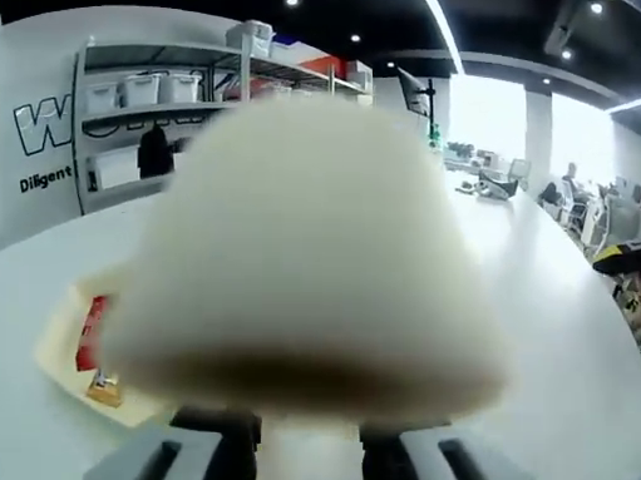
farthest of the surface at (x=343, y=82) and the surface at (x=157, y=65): the surface at (x=343, y=82)
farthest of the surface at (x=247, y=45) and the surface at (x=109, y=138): the surface at (x=247, y=45)
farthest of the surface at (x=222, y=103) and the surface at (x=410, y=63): the surface at (x=410, y=63)
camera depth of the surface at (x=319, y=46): 3.55 m
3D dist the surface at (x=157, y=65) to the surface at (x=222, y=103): 0.86 m
